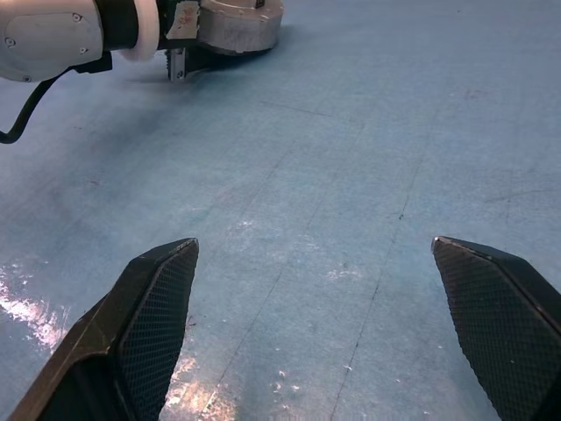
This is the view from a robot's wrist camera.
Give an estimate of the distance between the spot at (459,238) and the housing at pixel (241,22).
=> 223 millimeters
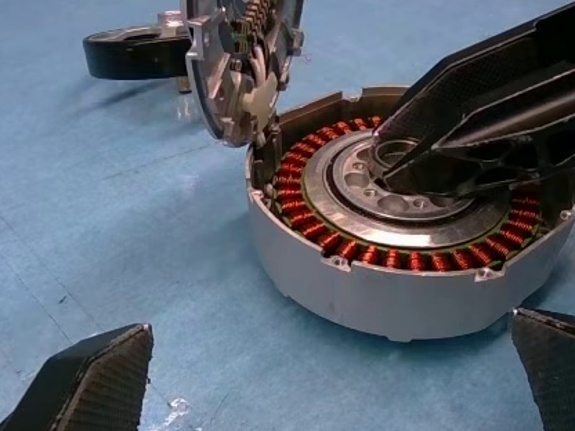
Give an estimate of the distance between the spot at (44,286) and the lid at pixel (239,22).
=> 94 millimeters
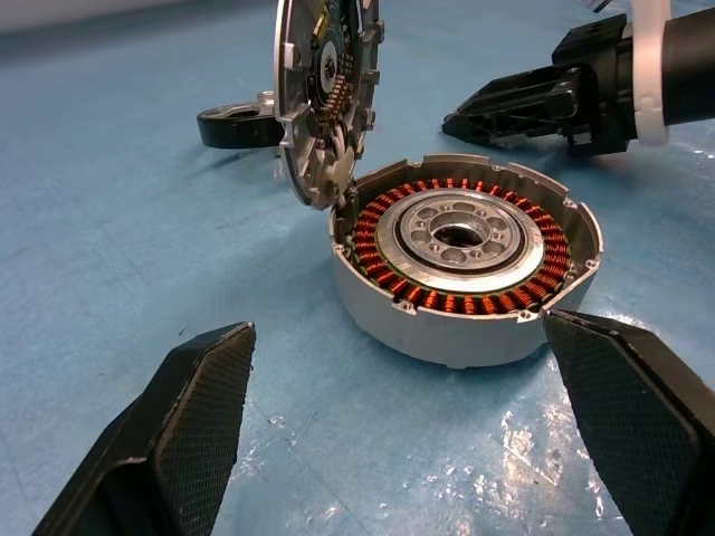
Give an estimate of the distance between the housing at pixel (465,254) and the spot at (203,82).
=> 275 millimeters
